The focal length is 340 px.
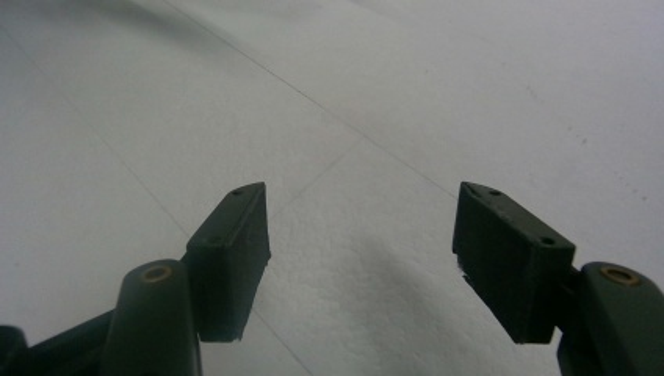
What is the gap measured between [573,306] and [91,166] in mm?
196

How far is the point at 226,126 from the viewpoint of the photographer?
17.8 centimetres

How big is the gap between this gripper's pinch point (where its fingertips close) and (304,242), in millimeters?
40

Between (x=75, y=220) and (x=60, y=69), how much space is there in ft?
0.373

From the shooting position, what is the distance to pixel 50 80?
200mm

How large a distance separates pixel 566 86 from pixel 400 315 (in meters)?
0.159

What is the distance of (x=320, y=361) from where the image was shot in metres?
0.119

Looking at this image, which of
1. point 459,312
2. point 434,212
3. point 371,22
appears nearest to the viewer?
point 459,312

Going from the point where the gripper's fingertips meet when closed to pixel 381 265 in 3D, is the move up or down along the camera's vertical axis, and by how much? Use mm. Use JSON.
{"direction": "down", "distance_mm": 25}

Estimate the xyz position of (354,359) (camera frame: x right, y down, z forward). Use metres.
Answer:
(0.008, 0.061, 0.119)

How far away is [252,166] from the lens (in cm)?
16.4

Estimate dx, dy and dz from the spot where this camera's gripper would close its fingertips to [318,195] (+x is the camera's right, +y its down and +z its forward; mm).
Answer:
(-15, -3, 42)

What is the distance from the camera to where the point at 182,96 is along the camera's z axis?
190 mm

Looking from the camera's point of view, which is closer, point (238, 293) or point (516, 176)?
point (238, 293)

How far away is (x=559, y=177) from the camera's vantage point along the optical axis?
0.514ft

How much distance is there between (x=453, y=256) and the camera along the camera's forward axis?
0.138 metres

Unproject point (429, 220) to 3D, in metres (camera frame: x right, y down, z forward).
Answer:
(0.042, 0.014, 0.147)

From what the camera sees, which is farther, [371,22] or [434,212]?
[371,22]

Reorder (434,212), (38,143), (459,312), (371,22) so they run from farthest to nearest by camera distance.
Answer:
(371,22), (38,143), (434,212), (459,312)

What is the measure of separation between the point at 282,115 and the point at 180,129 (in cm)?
5.3

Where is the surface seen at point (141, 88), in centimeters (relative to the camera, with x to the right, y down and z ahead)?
(-10.9, -5.7, 19.5)

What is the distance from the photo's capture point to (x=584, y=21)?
0.715 ft

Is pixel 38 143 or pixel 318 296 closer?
pixel 318 296

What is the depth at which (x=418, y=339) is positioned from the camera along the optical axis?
122 millimetres

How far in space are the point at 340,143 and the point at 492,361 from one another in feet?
0.362

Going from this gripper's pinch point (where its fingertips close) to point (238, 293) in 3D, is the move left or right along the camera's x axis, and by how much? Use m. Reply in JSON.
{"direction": "left", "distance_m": 0.029}

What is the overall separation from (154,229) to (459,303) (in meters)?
0.130
